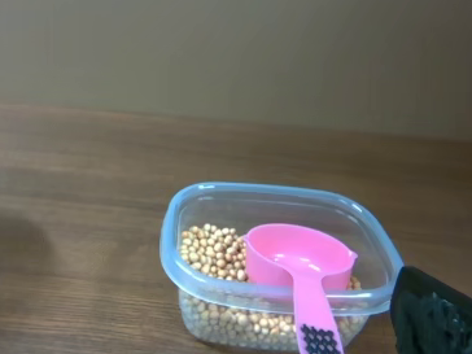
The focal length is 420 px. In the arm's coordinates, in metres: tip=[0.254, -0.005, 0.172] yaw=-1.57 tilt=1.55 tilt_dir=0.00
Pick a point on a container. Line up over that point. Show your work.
Container: pixel (236, 205)
Spot straight below the gripper: below the image
Gap right in the image ≈ 0.048 m
Gap up in the image ≈ 0.214 m
Image right, in the arm's axes = (cos(yaw), sin(yaw)) = (cos(-1.57), sin(-1.57)) = (0.001, -1.000)
Image up, in the arm's axes = (-sin(yaw), cos(yaw)) = (1.000, 0.001)
Move = gap right × image right + gap up × image up = 0.048 × (0.001, -1.000) + 0.214 × (1.000, 0.001) = (0.214, -0.048) m
New position = tip + move = (0.254, -0.005) + (0.214, -0.048) = (0.468, -0.053) m
Distance to move = √(0.214² + (-0.048)²) = 0.219 m
Lined up already (within 0.02 m)? 0.219 ≥ 0.02, so no
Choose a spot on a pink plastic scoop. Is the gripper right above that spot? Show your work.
Pink plastic scoop: pixel (300, 257)
Spot straight below the gripper: below the image
Gap right in the image ≈ 0.094 m
Gap up in the image ≈ 0.173 m
Image right, in the arm's axes = (cos(yaw), sin(yaw)) = (cos(-1.57), sin(-1.57)) = (0.001, -1.000)
Image up, in the arm's axes = (-sin(yaw), cos(yaw)) = (1.000, 0.001)
Move = gap right × image right + gap up × image up = 0.094 × (0.001, -1.000) + 0.173 × (1.000, 0.001) = (0.173, -0.094) m
New position = tip + move = (0.254, -0.005) + (0.173, -0.094) = (0.427, -0.099) m
Distance to move = √(0.173² + (-0.094)²) = 0.197 m
Lined up (within 0.02 m)? 0.197 ≥ 0.02, so no
